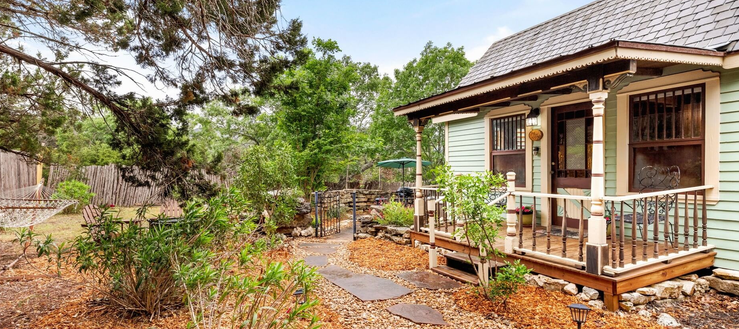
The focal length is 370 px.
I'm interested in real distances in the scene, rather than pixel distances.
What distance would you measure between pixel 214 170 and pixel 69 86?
1753 millimetres

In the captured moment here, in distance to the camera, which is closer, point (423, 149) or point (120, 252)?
point (120, 252)

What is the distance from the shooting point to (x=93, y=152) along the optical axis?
45.8ft

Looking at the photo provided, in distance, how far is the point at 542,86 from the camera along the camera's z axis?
4.09m

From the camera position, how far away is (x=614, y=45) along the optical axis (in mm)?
3026

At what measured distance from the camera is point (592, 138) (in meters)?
5.25

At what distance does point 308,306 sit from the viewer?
1.98 metres

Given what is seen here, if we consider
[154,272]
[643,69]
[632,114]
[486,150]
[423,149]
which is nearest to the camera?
[154,272]

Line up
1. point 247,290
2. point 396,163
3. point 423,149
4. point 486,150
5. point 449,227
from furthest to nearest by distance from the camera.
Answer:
1. point 423,149
2. point 396,163
3. point 486,150
4. point 449,227
5. point 247,290

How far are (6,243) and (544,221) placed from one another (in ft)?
31.1

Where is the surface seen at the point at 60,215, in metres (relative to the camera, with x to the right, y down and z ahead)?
(-8.26, 1.35, 9.99)

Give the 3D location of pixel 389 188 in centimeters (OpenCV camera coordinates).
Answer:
(87, 103, 1580)

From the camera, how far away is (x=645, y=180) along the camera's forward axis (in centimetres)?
450

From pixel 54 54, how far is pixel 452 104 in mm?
5109

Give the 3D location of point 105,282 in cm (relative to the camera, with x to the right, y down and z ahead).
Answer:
(-242, 108, 342)

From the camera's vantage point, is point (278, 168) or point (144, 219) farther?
point (278, 168)

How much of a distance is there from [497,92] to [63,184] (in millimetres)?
11411

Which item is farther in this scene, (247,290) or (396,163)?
(396,163)

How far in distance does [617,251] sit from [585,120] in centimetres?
201

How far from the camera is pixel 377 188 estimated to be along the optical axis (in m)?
15.7

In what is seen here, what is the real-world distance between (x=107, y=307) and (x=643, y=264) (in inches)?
196

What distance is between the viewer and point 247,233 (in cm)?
399

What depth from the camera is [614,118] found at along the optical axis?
4.85 meters
